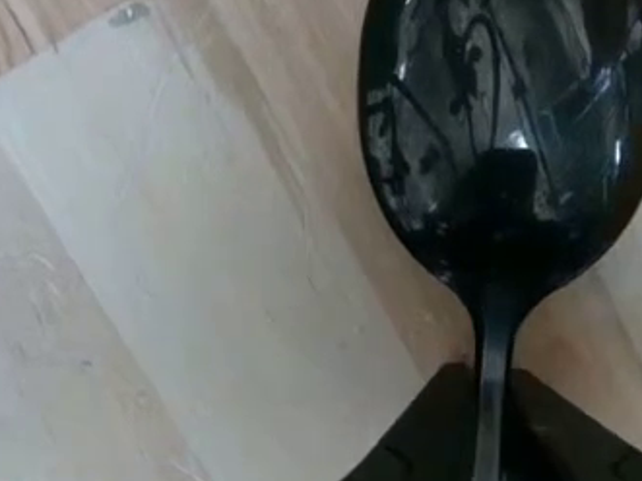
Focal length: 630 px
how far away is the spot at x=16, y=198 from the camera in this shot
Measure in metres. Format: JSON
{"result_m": 0.12}
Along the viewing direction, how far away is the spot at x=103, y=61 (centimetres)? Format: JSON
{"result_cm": 11}
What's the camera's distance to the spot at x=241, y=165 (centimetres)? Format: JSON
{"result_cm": 11}
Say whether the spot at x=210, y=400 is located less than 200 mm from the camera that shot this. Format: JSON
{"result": true}
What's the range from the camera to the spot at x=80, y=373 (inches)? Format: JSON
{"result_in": 5}
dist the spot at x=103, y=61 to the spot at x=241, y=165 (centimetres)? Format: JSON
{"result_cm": 3}
